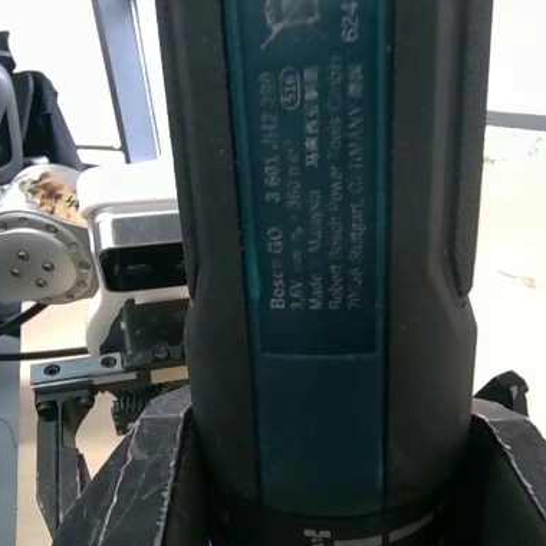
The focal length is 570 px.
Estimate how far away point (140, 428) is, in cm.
7.4
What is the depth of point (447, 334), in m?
0.064
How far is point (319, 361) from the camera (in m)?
0.063
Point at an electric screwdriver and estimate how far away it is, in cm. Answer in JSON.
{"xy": [326, 118], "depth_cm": 5.8}
